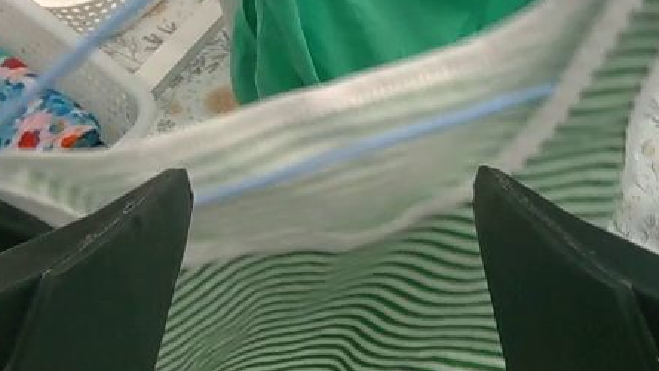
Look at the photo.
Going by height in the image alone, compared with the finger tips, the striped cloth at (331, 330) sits lower.
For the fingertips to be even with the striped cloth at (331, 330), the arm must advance 3 cm.
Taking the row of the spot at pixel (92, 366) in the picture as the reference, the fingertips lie above it.
